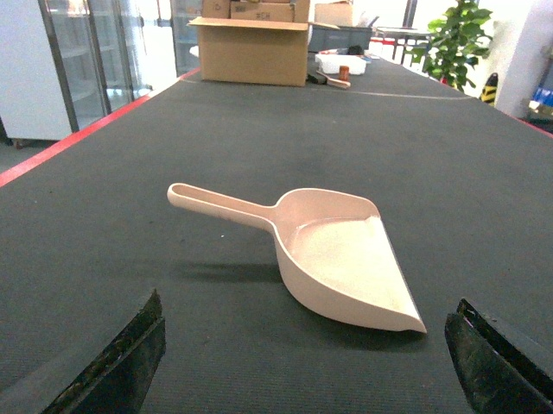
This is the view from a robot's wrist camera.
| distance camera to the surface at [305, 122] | 102.6 cm. |
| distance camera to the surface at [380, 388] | 30.1 cm. |
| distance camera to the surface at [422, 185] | 67.1 cm. |
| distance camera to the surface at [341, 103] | 126.3 cm. |
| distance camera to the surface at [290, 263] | 34.6 cm. |
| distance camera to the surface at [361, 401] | 29.1 cm. |
